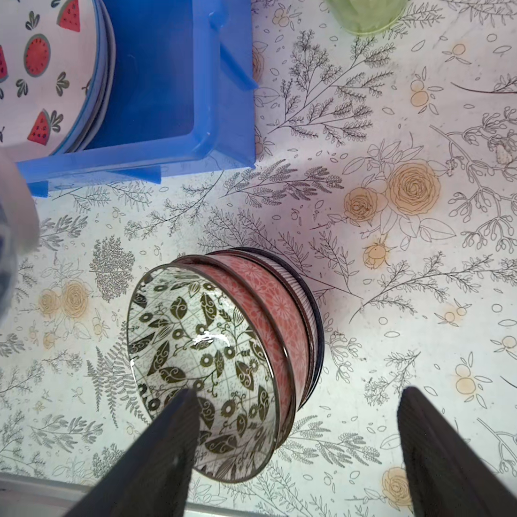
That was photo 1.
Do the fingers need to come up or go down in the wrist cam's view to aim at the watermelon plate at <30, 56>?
up
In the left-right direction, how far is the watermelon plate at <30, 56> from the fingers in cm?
left 27
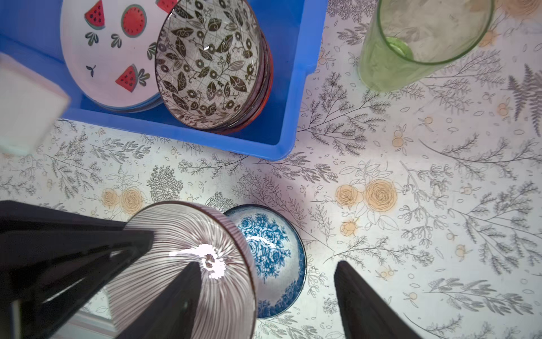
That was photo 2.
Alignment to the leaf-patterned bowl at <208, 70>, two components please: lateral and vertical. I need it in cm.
left 7; up 8
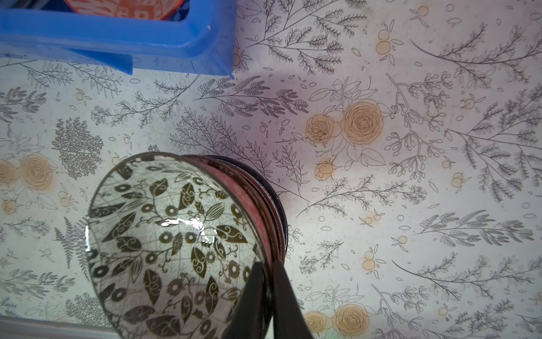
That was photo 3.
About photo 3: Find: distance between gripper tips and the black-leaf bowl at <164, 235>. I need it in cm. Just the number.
10
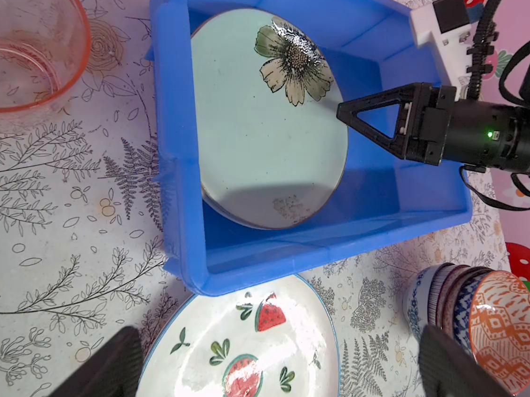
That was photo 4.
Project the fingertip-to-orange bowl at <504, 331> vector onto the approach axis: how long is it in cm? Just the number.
20
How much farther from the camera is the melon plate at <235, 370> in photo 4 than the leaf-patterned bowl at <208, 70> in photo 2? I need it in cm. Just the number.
5
